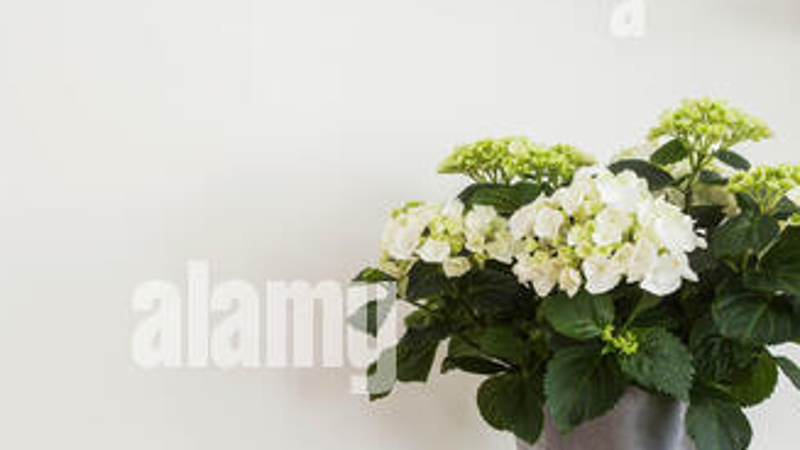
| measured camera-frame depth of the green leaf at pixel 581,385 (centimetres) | 116.0 |
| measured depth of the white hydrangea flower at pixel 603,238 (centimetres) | 113.2 |
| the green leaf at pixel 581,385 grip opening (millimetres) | 72 |
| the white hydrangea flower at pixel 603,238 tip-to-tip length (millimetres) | 154 |
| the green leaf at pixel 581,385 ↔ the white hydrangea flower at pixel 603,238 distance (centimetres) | 12.4 |
